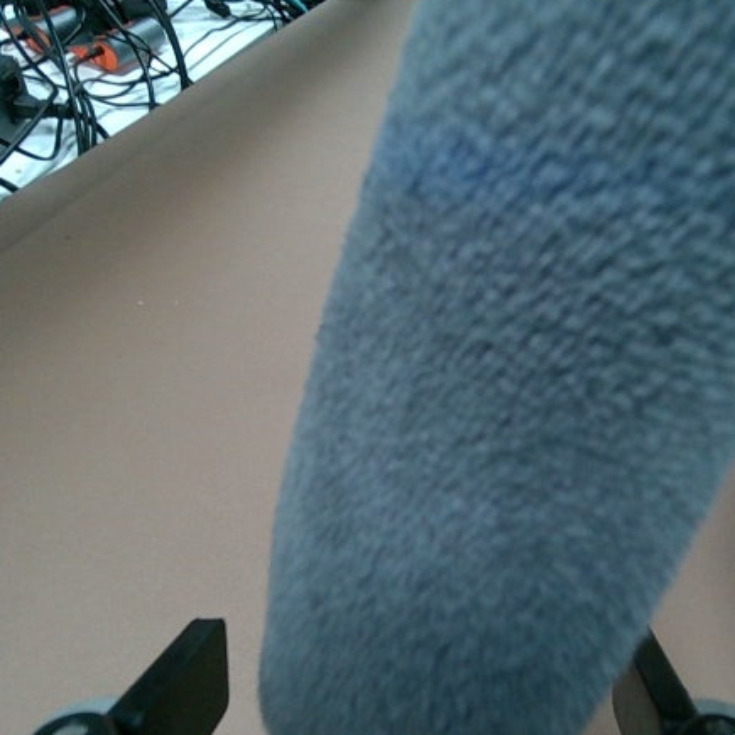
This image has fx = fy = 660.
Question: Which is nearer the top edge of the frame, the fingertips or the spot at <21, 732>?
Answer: the fingertips

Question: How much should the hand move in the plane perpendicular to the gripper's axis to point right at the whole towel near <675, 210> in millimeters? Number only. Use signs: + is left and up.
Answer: (-39, 92)

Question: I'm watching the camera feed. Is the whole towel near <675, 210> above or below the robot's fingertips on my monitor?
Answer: above

